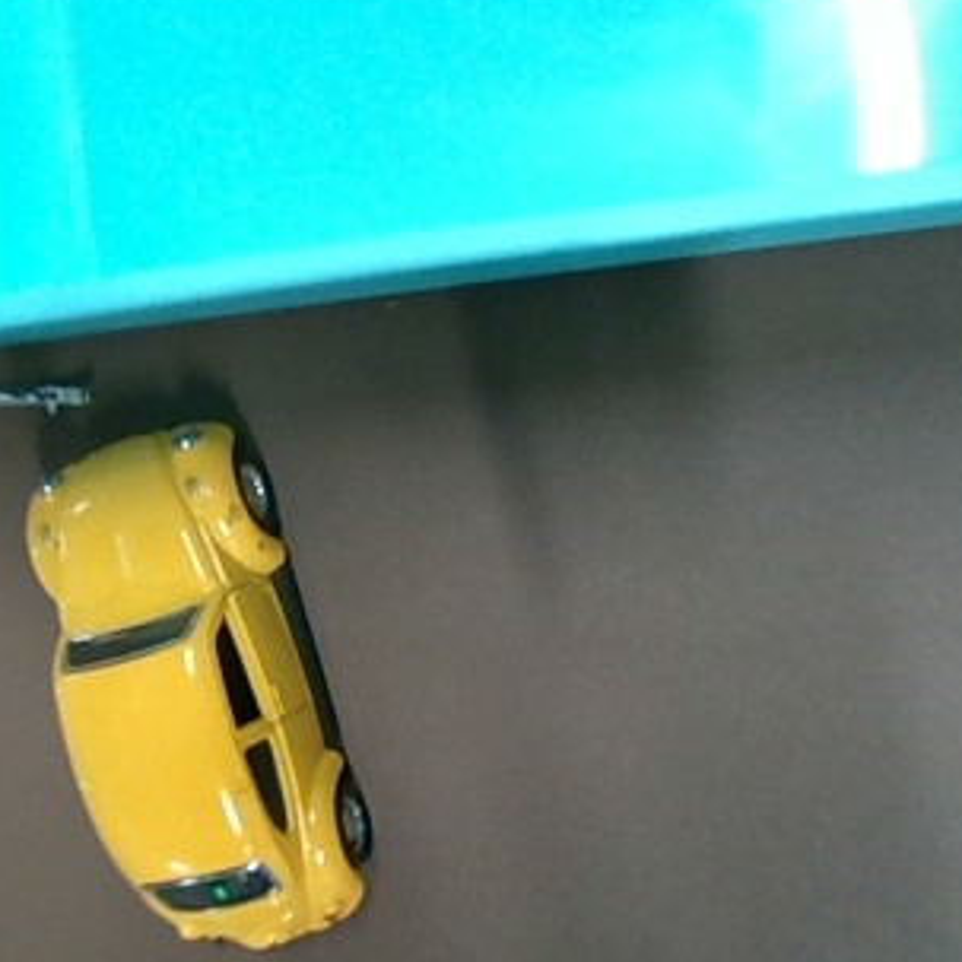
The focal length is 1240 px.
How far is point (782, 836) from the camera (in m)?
0.233
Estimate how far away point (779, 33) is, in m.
0.209
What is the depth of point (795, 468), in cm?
22.1
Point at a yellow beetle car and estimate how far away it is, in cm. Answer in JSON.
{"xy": [192, 690], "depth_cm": 22.7}
